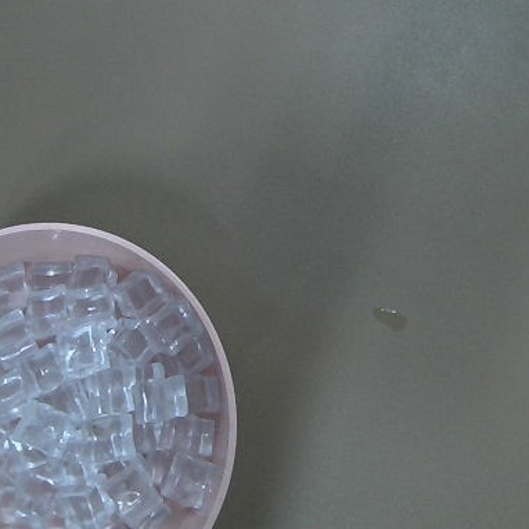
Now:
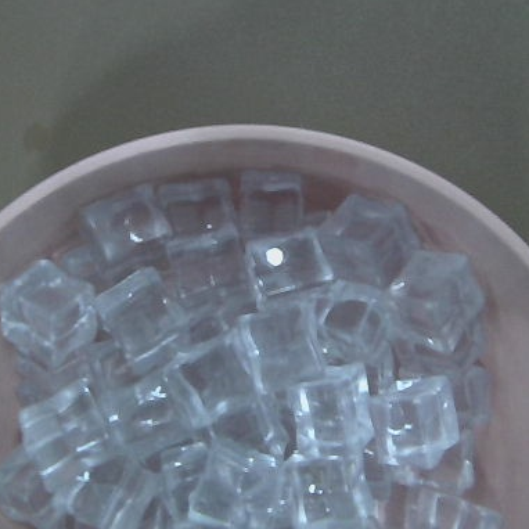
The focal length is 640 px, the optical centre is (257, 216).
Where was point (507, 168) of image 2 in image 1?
[254, 263]
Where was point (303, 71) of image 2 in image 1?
[135, 207]
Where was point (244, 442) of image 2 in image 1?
[57, 407]
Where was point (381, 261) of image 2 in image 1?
[142, 304]
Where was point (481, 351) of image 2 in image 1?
[201, 358]
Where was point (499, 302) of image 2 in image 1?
[196, 323]
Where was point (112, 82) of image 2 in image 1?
[27, 214]
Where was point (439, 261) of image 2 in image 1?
[170, 302]
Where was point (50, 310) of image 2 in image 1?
out of view
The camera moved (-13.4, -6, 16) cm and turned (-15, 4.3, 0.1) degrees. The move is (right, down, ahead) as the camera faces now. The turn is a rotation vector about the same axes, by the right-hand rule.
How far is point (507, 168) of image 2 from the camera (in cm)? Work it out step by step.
Match in image 1: (254, 263)
Lens distortion: small
Without the rotation = (254, 263) rotated by (15, -4.3, -0.1) degrees = (205, 94)
Shift in x = 205 - 507 = -302 px
Pixels from centre = 205 - 257 = -52 px
Depth = (focal length × move right - pixels from centre × move ahead) / shift = (640 × (-13.4) - (-52) × 16) / (-302) = (-8576 - (-832)) / (-302) = -7744 / (-302) = 25.6 cm
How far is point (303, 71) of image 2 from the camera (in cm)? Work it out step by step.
Match in image 1: (135, 207)
Lens distortion: small
Without the rotation = (135, 207) rotated by (15, -4.3, -0.1) degrees = (78, 33)
Shift in x = 78 - 303 = -225 px
Pixels from centre = 78 - 257 = -179 px
Depth = (focal length × move right - pixels from centre × move ahead) / shift = (640 × (-13.4) - (-179) × 16) / (-225) = (-8576 - (-2864)) / (-225) = -5712 / (-225) = 25.4 cm
